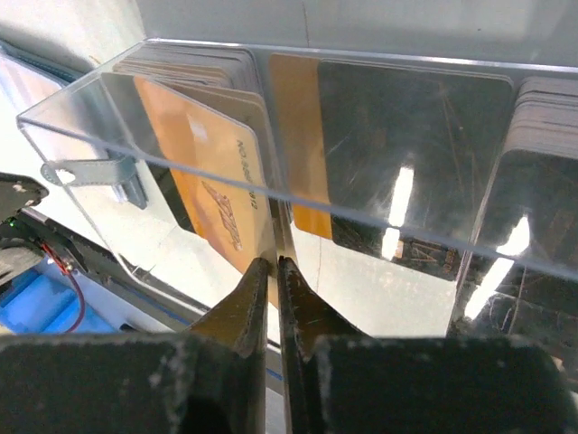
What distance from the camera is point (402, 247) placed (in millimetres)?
169

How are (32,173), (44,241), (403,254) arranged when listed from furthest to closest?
(44,241) > (32,173) > (403,254)

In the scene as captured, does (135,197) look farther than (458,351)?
Yes

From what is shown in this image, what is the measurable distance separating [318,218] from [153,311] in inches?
14.64

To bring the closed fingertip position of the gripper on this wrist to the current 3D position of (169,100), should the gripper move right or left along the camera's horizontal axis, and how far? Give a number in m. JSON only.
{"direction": "left", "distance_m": 0.033}

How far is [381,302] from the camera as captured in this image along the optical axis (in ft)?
0.69

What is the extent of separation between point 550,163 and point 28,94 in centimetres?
25.7

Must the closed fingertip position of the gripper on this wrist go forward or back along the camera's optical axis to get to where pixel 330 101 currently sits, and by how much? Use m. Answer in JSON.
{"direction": "back", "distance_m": 0.029}

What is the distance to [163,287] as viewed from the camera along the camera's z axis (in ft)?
1.30

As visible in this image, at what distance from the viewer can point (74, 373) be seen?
0.03 m

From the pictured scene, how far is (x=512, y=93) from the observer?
0.10 metres

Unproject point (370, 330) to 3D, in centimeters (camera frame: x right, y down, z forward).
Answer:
(5.0, 6.9, 23.8)

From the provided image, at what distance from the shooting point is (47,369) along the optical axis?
1.25 inches

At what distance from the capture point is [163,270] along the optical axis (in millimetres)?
365

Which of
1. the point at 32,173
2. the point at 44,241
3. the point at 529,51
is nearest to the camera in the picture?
the point at 529,51

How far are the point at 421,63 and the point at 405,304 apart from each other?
0.13 meters

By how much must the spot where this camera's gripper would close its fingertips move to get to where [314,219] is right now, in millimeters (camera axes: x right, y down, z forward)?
(18, -17, 37)

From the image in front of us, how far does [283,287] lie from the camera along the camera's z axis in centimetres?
11.0

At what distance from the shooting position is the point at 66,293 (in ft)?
2.41

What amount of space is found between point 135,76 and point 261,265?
0.08 metres

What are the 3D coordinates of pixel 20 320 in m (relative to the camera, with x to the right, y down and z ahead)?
(-0.486, 0.187, 0.678)

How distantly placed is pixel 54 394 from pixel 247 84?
0.12 meters

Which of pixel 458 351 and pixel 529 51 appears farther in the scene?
pixel 529 51

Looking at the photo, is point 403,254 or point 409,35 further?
point 403,254

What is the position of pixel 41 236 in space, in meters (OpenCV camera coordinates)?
(-0.325, 0.025, 0.493)

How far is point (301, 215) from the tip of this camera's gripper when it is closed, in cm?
4.6

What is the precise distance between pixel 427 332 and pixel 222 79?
0.535 feet
